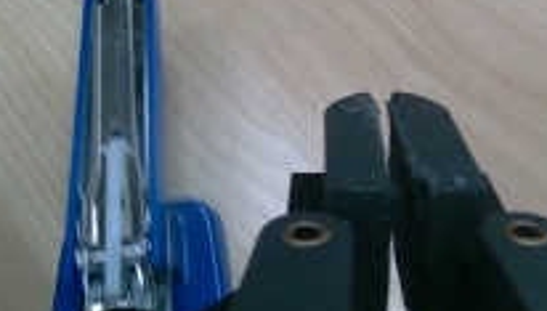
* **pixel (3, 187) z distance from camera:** 0.22 m
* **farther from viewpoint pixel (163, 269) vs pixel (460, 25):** Pixel (460, 25)
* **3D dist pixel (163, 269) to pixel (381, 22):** 0.13 m
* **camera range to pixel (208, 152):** 0.21 m
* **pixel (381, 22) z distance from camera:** 0.23 m
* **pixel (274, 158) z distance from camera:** 0.21 m
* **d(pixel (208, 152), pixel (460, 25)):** 0.11 m
